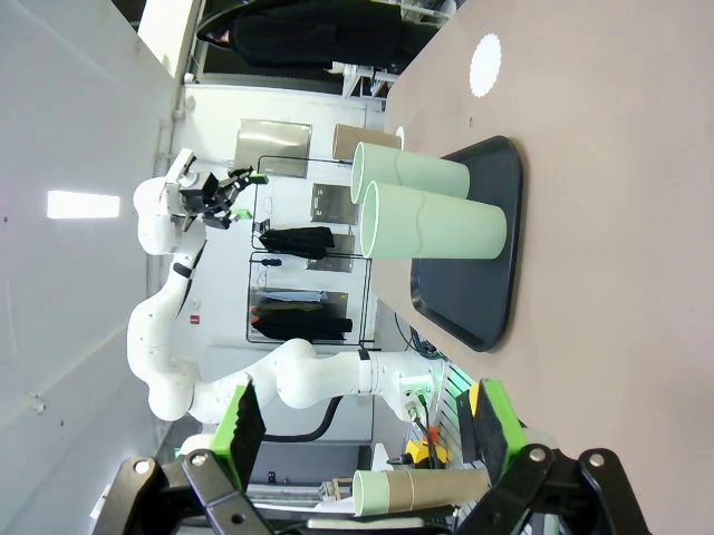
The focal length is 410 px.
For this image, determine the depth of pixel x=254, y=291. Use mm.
Close to 4158 millimetres.
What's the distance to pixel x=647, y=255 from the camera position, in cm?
I'd estimate 24 centimetres.
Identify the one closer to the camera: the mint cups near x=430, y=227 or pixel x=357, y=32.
The mint cups near x=430, y=227 is in front.
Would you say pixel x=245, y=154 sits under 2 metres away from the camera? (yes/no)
no
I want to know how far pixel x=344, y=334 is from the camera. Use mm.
About 4180 millimetres.
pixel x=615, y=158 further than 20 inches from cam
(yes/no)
no
